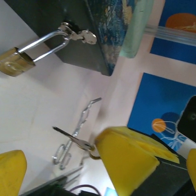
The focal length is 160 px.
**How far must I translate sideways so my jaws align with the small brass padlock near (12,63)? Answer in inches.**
For the small brass padlock near (12,63): 3.4 inches to the left.

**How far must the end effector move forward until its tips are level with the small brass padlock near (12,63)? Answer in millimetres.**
Looks like 78 millimetres.

